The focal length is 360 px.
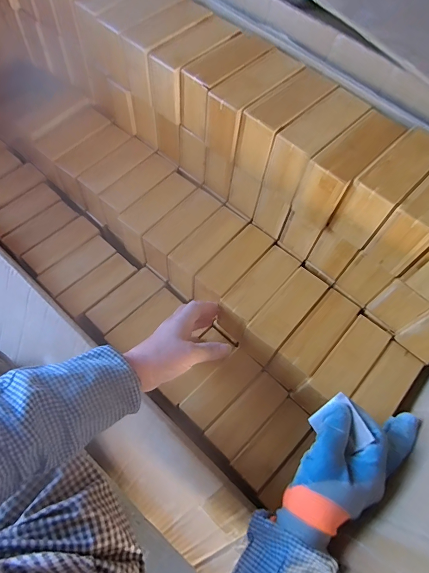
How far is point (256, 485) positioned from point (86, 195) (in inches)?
19.78

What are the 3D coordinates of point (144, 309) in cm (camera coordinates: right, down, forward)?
(-11.0, 3.8, 54.8)

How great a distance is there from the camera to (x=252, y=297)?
0.488m

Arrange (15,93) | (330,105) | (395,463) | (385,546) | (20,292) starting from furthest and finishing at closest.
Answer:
1. (15,93)
2. (20,292)
3. (330,105)
4. (395,463)
5. (385,546)

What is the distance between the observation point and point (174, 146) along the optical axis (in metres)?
0.564

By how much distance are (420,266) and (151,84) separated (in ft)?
1.340

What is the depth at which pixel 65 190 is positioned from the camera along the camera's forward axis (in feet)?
2.064

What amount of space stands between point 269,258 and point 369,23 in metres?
0.294

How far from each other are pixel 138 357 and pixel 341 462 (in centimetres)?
23.0

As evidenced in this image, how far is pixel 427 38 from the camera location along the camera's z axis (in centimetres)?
45.7

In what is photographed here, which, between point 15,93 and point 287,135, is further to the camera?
point 15,93

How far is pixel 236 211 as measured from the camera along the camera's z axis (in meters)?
0.555

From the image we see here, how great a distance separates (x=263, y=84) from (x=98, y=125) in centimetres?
30.2

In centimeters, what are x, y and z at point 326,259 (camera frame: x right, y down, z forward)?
(14.7, -3.3, 48.9)

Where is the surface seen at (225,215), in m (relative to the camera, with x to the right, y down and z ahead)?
(0.015, -0.104, 0.551)

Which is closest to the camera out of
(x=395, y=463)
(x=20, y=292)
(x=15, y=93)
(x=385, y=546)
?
(x=385, y=546)

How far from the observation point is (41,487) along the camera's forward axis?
44.2 centimetres

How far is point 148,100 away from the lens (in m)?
0.533

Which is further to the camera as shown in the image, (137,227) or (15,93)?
(15,93)

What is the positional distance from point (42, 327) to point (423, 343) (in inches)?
20.28

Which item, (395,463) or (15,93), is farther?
(15,93)

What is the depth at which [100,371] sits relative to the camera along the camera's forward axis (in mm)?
345

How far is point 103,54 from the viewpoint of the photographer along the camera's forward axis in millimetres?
533
